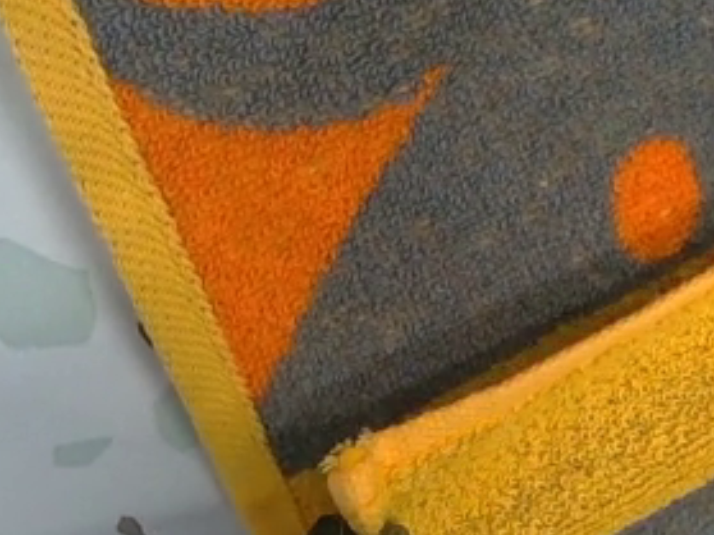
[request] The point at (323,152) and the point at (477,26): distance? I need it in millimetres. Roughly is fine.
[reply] ~29 mm.
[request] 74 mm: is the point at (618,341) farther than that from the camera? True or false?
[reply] True.
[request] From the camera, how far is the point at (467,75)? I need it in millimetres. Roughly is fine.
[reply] ~147 mm.
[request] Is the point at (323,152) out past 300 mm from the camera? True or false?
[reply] False.
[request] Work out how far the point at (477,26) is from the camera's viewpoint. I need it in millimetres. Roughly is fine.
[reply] ~146 mm.
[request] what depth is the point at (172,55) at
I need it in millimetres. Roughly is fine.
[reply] ~132 mm.
